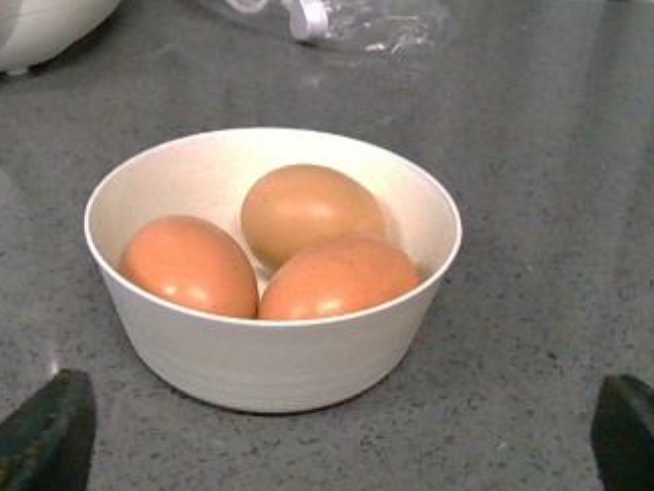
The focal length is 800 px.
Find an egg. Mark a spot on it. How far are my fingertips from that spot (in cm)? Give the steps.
Where the fingertips would meet: at (328, 395), depth ≈ 10.0 cm
Egg: at (180, 256), depth ≈ 24.2 cm
Ahead = object depth - fingertip depth = 24.2 - 10.0 = 14.2 cm
Right of the fingertips ≈ -3.4 cm
Down from the fingertips ≈ -1.0 cm
Straight-line distance = √(ahead² + right² + down²) = √(14.2² + (-3.4)² + (-1.0)²) = 14.6 cm
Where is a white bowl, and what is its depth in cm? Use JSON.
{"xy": [244, 365], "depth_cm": 21.8}
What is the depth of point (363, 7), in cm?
51.8
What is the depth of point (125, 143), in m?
0.40
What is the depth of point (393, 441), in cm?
23.3
